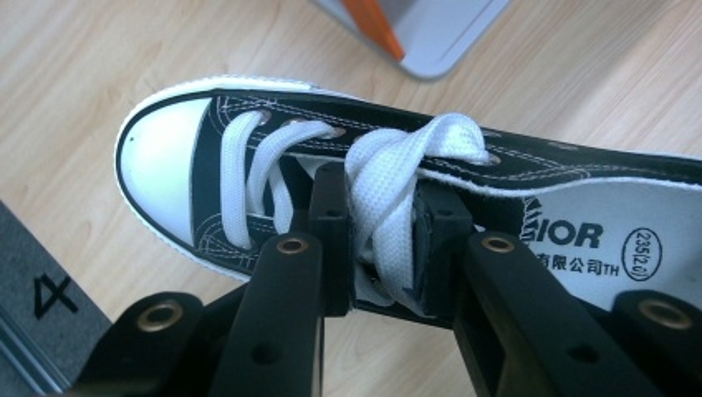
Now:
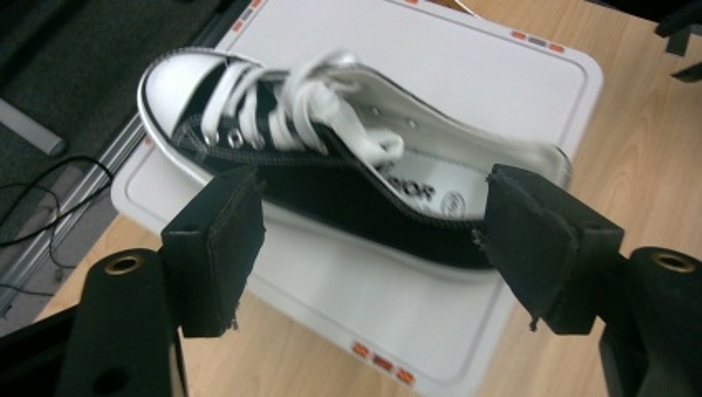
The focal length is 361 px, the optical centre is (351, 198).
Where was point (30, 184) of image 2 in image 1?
out of view
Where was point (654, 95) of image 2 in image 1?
out of view
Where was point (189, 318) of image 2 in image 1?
on the gripper
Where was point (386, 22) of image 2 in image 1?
out of view
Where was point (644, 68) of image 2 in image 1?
out of view
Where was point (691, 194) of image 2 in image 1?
out of view
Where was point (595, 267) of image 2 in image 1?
on the gripper
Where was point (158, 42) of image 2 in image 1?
out of view
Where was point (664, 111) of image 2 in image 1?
out of view
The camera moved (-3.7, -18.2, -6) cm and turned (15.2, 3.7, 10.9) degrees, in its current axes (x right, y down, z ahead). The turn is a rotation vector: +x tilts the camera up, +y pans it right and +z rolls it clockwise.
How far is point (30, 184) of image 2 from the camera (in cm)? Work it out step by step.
In image 1: out of view, so can't triangulate
Depth by eye ≈ 119.4 cm
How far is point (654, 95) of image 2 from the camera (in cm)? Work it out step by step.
In image 1: out of view, so can't triangulate
Depth by eye ≈ 41.8 cm
